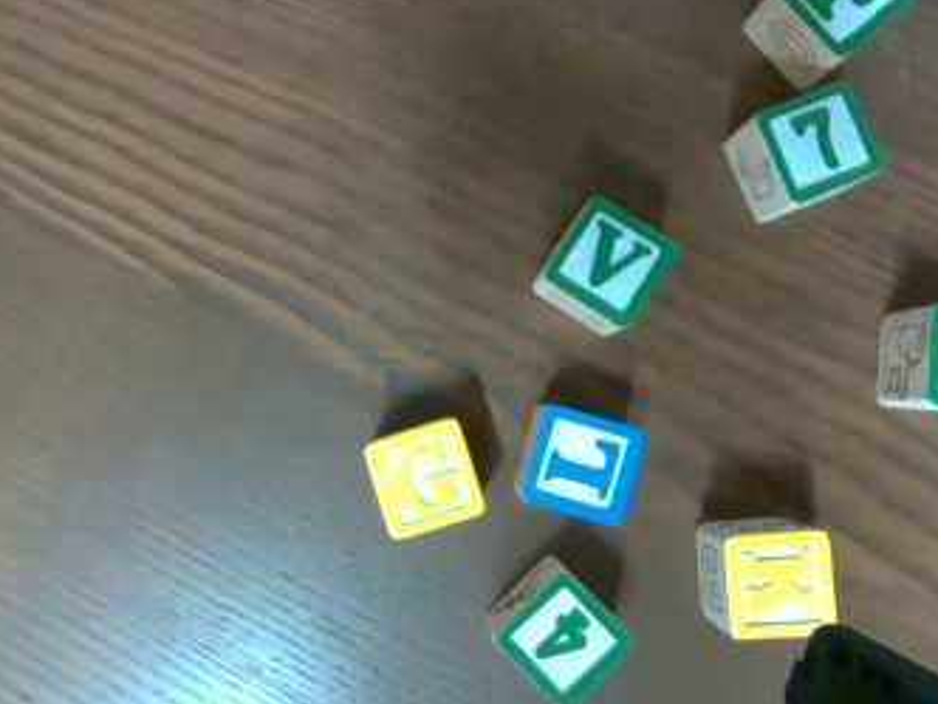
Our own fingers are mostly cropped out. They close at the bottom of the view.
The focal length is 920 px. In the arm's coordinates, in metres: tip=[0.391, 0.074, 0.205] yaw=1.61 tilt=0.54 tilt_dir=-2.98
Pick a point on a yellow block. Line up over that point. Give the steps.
Yellow block: pixel (419, 459)
Where the gripper would land: (377, 516)
Offset right in the picture ≈ 0.012 m
Offset up in the picture ≈ 0.017 m
Picture right, in the arm's axes = (cos(yaw), sin(yaw)) = (cos(1.61), sin(1.61)) = (-0.039, 0.999)
Picture up, in the arm's axes = (-sin(yaw), cos(yaw)) = (-0.999, -0.039)
Move = offset right · picture right + offset up · picture up = 0.012 · (-0.039, 0.999) + 0.017 · (-0.999, -0.039) = (-0.017, 0.011) m
Goal = tip + move = (0.391, 0.074) + (-0.017, 0.011) = (0.374, 0.085) m
Distance to move = √((-0.017)² + 0.011²) = 0.02025 m
Lined up before the move (within 0.02 m)? 0.02025 ≥ 0.02, so no
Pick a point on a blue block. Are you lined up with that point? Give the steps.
Blue block: pixel (580, 453)
Where the gripper would land: (377, 516)
Offset right in the picture ≈ 0.060 m
Offset up in the picture ≈ 0.019 m
Picture right, in the arm's axes = (cos(yaw), sin(yaw)) = (cos(1.61), sin(1.61)) = (-0.039, 0.999)
Picture up, in the arm's axes = (-sin(yaw), cos(yaw)) = (-0.999, -0.039)
Move = offset right · picture right + offset up · picture up = 0.060 · (-0.039, 0.999) + 0.019 · (-0.999, -0.039) = (-0.021, 0.059) m
Goal = tip + move = (0.391, 0.074) + (-0.021, 0.059) = (0.370, 0.133) m
Distance to move = √((-0.021)² + 0.059²) = 0.063 m
Lined up (within 0.02 m)? 0.063 ≥ 0.02, so no
